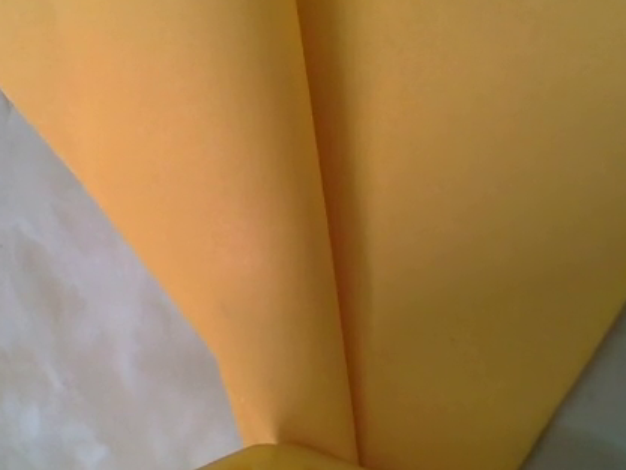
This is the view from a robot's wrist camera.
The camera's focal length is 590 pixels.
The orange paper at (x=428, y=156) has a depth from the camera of 0.067 m.
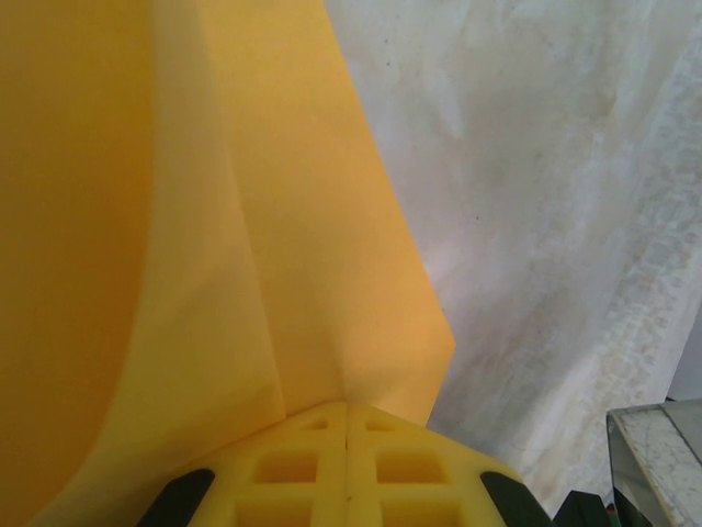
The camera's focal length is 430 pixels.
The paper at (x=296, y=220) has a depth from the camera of 0.070 m.
